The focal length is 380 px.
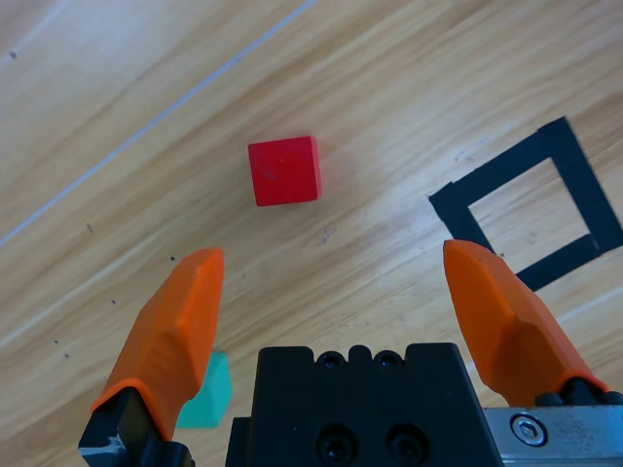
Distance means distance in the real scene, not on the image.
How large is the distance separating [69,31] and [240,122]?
138 mm

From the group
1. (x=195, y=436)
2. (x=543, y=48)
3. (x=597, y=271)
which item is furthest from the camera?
(x=195, y=436)

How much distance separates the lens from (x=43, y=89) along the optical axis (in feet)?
0.920

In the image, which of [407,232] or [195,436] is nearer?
[407,232]

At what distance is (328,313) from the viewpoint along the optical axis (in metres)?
0.300

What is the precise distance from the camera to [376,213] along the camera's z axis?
0.279 metres

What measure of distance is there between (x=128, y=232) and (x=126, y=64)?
12.3cm

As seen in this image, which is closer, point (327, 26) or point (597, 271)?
point (327, 26)

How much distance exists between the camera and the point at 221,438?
1.100ft

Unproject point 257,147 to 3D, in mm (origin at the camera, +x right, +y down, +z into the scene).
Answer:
(-33, -55, 236)

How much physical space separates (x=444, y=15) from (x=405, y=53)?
0.107ft

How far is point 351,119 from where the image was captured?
265 millimetres

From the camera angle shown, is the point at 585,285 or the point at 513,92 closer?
the point at 513,92

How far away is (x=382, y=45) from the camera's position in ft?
0.829

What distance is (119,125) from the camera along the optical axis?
28.1 centimetres

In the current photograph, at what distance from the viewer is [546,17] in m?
0.240

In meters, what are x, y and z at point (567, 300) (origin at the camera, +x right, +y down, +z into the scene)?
(0.189, 0.047, 0.280)

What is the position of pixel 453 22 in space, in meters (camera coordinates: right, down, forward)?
(0.092, -0.139, 0.246)

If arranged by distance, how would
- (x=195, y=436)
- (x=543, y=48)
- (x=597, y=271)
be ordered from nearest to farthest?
(x=543, y=48)
(x=597, y=271)
(x=195, y=436)

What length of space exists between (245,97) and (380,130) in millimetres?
97

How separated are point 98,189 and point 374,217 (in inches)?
8.34

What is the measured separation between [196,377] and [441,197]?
21.5 centimetres

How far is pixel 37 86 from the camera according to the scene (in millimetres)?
280
